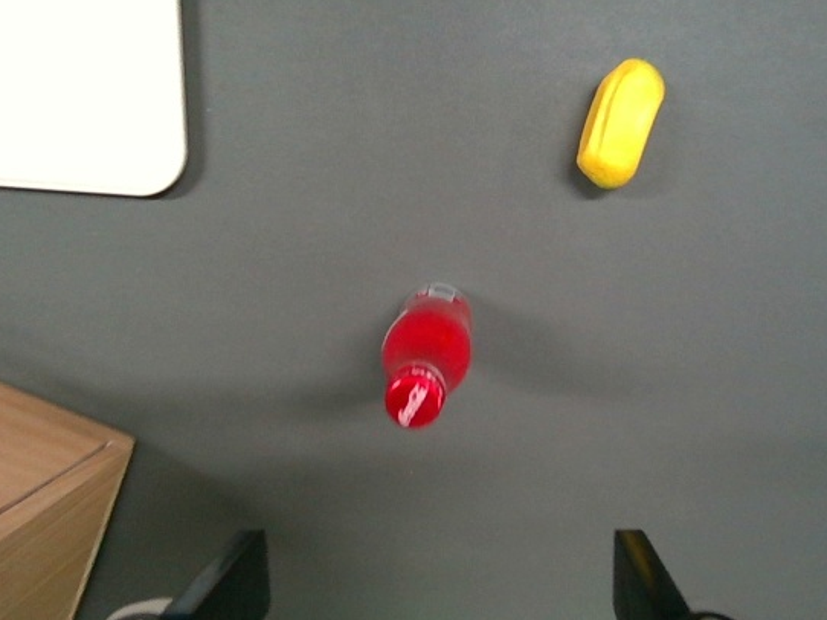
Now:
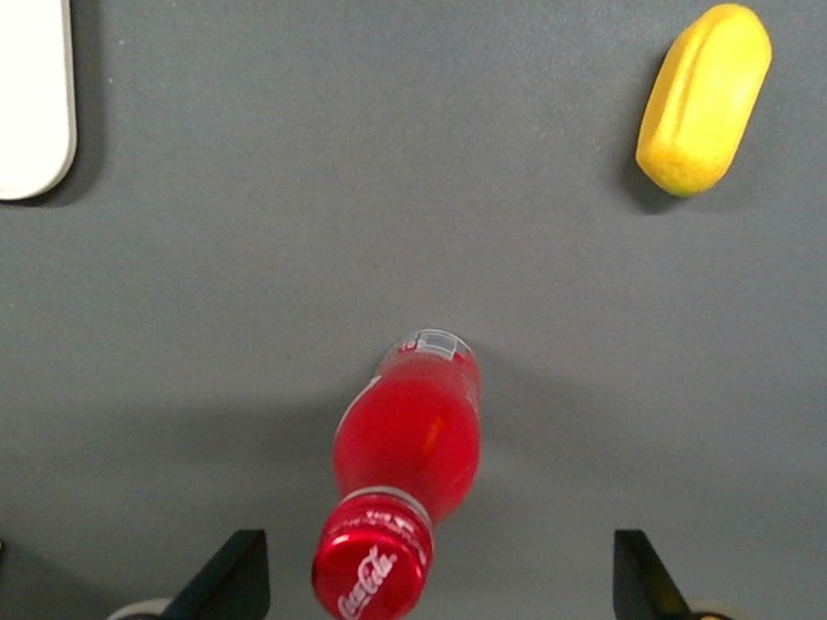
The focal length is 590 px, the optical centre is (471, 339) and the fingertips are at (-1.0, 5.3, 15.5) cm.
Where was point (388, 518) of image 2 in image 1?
[423, 372]
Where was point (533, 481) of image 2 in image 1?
[511, 388]
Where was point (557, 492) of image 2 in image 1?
[529, 396]
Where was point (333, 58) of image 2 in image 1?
[365, 92]
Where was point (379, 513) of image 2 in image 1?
[418, 370]
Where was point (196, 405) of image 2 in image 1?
[272, 339]
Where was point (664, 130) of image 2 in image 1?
[592, 146]
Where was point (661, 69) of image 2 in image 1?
[593, 101]
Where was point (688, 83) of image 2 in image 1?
[607, 114]
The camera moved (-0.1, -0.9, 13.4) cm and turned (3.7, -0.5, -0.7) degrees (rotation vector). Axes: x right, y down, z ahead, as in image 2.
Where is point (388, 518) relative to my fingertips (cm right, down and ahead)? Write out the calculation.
Match in image 1: (423, 372)
Lens distortion: small
With the camera's turn undone = (423, 372) rotated by (-3.7, 0.5, 0.7) degrees = (427, 410)
Parallax in y = 410 - 518 = -108 px
Pixels from centre = 410 - 339 = 71 px
Depth = (focal length * move down - pixels from centre * move ahead) / parallax = (590 * (-0.9) - 71 * 13.4) / (-108) = (-531 - 951.4) / (-108) = -1482.4 / (-108) = 13.7 cm
Right of the camera = (x - centre x) * depth / focal length = (388 - 471) * 13.7 / 590 = -1.9 cm
Down from the camera = (y - centre y) * depth / focal length = (518 - 339) * 13.7 / 590 = 4.2 cm
From the fingertips = (right, down, depth) - fingertips = (-1.9, 4.2, 13.7) - (-1.0, 5.3, 15.5) = (-0.9, -1.1, -1.8) cm
Is that point where the fingertips would close? maybe
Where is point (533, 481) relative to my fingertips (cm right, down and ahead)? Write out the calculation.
Match in image 1: (511, 388)
Lens distortion: small
With the camera's turn undone = (511, 388) rotated by (-3.7, 0.5, 0.7) degrees = (516, 427)
Parallax in y = 427 - 481 = -54 px
Pixels from centre = 427 - 339 = 88 px
Depth = (focal length * move down - pixels from centre * move ahead) / parallax = (590 * (-0.9) - 88 * 13.4) / (-54) = (-531 - 1179.2) / (-54) = -1710.2 / (-54) = 31.7 cm
Right of the camera = (x - centre x) * depth / focal length = (533 - 471) * 31.7 / 590 = 3.3 cm
Down from the camera = (y - centre y) * depth / focal length = (481 - 339) * 31.7 / 590 = 7.6 cm
From the fingertips = (right, down, depth) - fingertips = (3.3, 7.6, 31.7) - (-1.0, 5.3, 15.5) = (4.3, 2.3, 16.2) cm
Is that point where the fingertips would close? no
